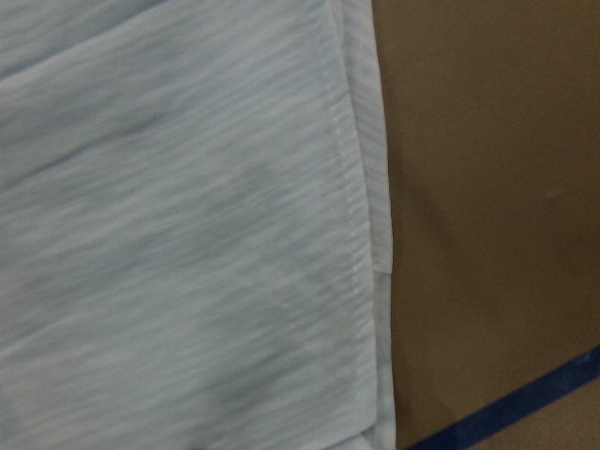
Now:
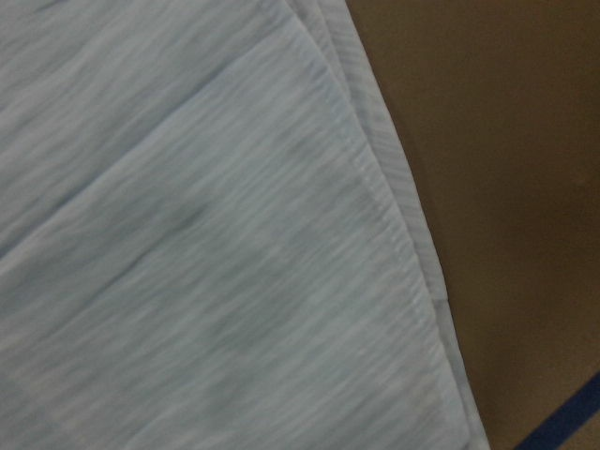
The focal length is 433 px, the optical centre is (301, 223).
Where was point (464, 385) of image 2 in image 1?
[382, 365]
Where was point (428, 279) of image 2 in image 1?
[374, 250]
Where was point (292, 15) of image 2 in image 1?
out of view
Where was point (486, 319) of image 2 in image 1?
[422, 304]
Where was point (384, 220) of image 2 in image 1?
[345, 178]
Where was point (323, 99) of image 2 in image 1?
[314, 35]
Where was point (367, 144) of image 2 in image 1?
[347, 95]
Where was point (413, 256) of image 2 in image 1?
[366, 222]
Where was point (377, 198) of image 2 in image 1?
[344, 153]
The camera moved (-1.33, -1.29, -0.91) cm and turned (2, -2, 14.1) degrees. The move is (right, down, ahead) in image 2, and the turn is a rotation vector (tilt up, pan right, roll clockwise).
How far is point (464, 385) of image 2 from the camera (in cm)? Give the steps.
Same point in image 1: (382, 365)
Lens distortion: small
Corrected for the turn = (382, 365) rotated by (-2, 2, -14.1) degrees = (433, 357)
Shift in x = 433 − 464 = -31 px
Pixels from centre = 433 − 301 = 132 px
Depth = (focal length × move right − pixels from centre × move ahead) / shift = (433 × (-1.33) − 132 × (-0.91)) / (-31) = (-575.89 − (-120.12)) / (-31) = -455.77 / (-31) = 14.7 cm
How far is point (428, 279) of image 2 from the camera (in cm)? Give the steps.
Same point in image 1: (374, 250)
Lens distortion: small
Corrected for the turn = (374, 250) rotated by (-2, 2, -14.1) degrees = (396, 245)
Shift in y = 245 − 279 = -34 px
Pixels from centre = 245 − 223 = 22 px
Depth = (focal length × move down − pixels from centre × move ahead) / shift = (433 × (-1.29) − 22 × (-0.91)) / (-34) = (-558.57 − (-20.02)) / (-34) = -538.55 / (-34) = 15.8 cm
